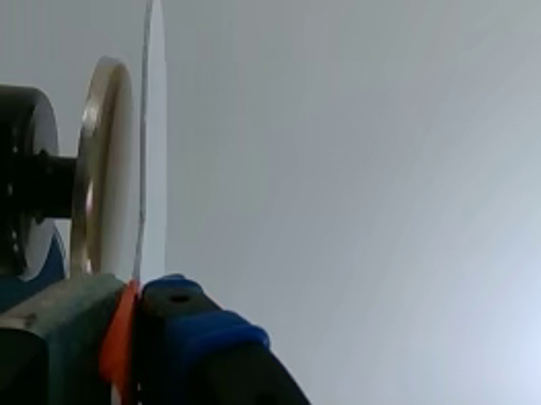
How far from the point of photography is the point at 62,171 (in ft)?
0.454

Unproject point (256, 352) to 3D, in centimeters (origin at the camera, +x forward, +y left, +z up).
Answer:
(10.2, 0.2, -1.9)

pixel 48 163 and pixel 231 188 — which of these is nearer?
pixel 48 163

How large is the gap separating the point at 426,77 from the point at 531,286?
2.027 ft

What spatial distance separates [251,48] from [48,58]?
0.298 m

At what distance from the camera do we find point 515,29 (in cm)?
117.8

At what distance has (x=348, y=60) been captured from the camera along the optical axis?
1.210 meters

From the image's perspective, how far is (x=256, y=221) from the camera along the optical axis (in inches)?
58.57

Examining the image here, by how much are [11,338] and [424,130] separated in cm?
126.2

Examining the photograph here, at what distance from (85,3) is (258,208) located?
1.657ft

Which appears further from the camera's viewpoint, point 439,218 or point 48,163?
point 439,218

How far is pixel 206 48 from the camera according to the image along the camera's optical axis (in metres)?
1.184

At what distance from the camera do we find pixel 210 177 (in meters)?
1.402

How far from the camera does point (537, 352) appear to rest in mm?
1859

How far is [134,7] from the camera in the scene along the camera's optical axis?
1.122 m

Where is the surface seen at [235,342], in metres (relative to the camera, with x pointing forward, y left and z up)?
(0.103, 0.005, -0.018)

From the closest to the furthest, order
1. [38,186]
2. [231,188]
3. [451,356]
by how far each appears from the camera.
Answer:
[38,186], [231,188], [451,356]

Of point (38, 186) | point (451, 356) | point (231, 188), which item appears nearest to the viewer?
point (38, 186)

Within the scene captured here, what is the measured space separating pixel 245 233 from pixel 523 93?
1.783ft

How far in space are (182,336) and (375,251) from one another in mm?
1477

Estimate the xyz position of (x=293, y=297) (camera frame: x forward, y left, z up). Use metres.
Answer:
(1.681, -0.045, -0.199)

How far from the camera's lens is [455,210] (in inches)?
57.99
